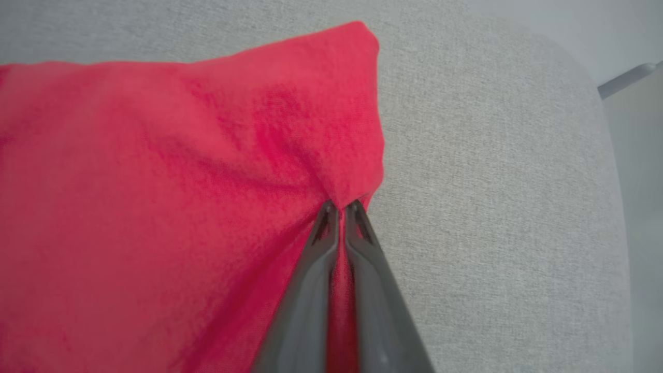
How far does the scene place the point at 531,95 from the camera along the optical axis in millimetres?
237

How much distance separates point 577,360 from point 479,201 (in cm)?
14.5

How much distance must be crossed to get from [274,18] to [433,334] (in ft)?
0.798

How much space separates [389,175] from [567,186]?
17.5 centimetres

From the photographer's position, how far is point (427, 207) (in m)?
0.177

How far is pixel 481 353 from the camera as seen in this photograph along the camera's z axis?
0.166 metres

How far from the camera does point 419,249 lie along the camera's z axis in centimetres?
16.9

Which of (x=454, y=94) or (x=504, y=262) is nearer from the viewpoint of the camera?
(x=504, y=262)

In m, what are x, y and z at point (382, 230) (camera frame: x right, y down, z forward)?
(0.034, 0.029, 0.165)

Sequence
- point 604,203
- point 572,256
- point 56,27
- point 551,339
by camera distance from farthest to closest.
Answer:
1. point 604,203
2. point 572,256
3. point 551,339
4. point 56,27

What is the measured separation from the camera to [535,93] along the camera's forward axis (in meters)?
0.239

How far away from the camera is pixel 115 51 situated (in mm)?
152

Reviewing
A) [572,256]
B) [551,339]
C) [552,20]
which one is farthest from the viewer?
[552,20]

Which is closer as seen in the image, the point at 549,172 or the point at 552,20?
the point at 549,172

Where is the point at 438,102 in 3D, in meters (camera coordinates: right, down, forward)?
(0.087, -0.066, 0.202)

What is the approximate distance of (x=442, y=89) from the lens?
0.679 feet

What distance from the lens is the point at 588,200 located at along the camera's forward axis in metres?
0.221

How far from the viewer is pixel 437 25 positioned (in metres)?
0.230

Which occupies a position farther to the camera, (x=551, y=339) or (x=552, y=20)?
(x=552, y=20)

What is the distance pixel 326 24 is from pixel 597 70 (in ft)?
2.508

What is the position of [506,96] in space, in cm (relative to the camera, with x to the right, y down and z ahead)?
(16.0, -8.1, 22.6)

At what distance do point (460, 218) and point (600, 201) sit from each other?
0.538ft
